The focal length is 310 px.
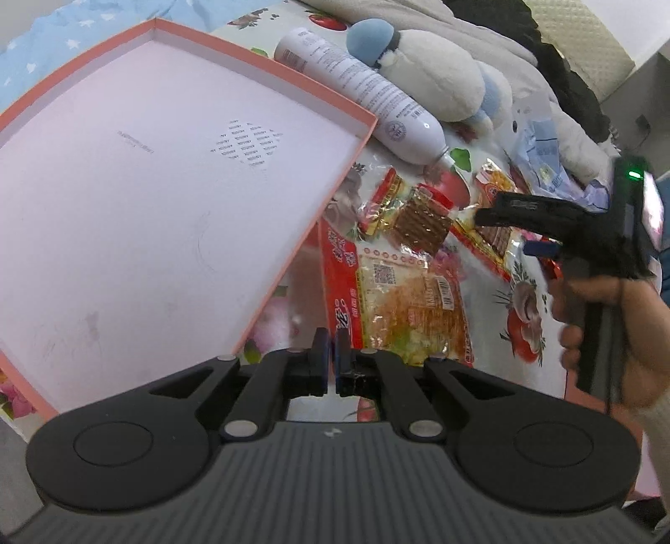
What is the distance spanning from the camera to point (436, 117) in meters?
0.326

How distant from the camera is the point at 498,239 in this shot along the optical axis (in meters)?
0.330

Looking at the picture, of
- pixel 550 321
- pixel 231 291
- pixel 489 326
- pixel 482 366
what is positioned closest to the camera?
pixel 231 291

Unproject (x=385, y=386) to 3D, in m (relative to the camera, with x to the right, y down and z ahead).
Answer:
(0.014, 0.034, 0.080)

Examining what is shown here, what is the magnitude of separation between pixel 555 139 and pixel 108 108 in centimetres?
62.2

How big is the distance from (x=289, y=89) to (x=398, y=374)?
0.305m

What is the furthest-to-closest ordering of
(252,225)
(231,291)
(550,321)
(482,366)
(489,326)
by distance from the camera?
(550,321)
(489,326)
(482,366)
(252,225)
(231,291)

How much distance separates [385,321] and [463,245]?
137mm

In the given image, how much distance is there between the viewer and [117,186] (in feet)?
0.642

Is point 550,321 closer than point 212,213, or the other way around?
point 212,213

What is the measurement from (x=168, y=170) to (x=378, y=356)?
21.5 cm

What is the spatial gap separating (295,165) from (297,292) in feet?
0.375

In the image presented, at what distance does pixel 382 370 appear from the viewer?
0.091 metres

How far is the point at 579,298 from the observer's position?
19.1 centimetres

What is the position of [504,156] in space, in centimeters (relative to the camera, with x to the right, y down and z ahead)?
(26.6, -16.7, 42.1)

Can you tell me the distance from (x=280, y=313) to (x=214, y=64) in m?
0.287

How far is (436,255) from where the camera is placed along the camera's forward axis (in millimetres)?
286

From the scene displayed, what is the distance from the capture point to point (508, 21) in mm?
555

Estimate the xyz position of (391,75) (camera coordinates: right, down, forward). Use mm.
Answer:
(63, -208, 299)

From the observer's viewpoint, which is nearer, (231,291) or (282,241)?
(231,291)

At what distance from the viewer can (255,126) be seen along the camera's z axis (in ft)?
0.876

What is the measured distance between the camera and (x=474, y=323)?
0.274 meters

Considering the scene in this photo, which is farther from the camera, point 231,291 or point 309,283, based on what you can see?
point 309,283
